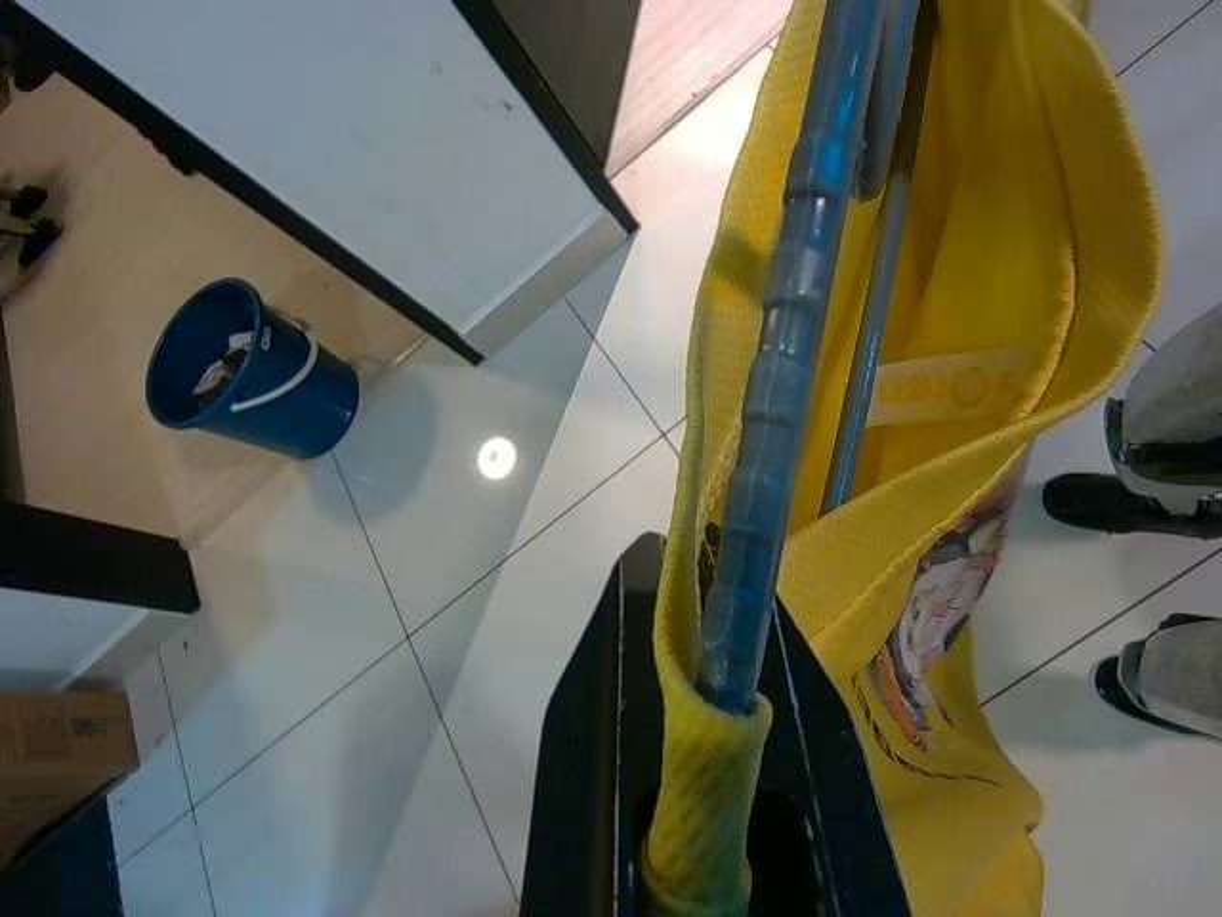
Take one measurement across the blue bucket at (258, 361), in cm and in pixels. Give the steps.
Physical size ≈ 22.3 cm
Edges: (240, 438), (271, 310)
Size in the image = √((271 − 240)² + (438 − 310)²) = 132 px
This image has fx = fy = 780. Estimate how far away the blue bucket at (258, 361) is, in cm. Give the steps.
Depth = focal length × physical size ÷ size in the image = 780 × 22.3 ÷ 132 = 131.8 cm
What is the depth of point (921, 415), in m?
0.138
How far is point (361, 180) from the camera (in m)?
1.057
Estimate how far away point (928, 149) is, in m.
0.131
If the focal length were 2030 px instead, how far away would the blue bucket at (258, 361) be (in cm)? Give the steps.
Depth = focal length × physical size ÷ size in the image = 2030 × 22.3 ÷ 132 = 342.9 cm
